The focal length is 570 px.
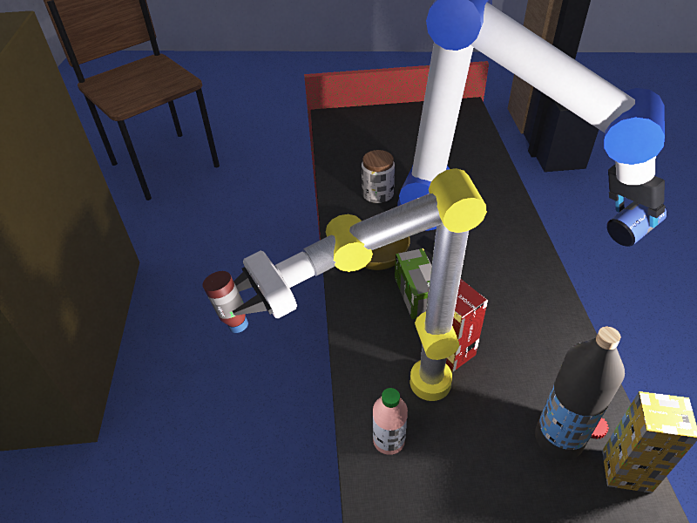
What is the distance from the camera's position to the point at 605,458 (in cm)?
100.8

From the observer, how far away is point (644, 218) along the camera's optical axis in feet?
4.096

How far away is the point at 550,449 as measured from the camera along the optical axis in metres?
1.013

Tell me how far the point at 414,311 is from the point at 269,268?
1.549ft

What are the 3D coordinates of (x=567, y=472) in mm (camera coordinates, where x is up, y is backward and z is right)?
(-372, -1002, 386)

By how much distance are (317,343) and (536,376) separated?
42.49 inches

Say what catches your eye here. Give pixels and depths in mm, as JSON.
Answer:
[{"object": "bottle", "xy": [389, 422], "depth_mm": 958}, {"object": "can", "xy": [631, 224], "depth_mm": 1243}, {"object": "jar", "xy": [377, 176], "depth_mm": 1461}]

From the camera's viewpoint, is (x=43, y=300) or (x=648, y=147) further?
(x=43, y=300)

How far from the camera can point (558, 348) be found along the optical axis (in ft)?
3.893

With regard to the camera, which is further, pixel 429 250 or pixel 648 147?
pixel 429 250

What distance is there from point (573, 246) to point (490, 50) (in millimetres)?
1519

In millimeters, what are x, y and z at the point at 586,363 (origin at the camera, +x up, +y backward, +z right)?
(-152, -852, 357)

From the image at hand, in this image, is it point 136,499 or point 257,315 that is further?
point 257,315

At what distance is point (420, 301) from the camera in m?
1.212

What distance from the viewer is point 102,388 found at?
75.69 inches

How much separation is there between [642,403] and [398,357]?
46.6 cm

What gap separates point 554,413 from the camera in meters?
0.953

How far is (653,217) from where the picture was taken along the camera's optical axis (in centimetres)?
122.4
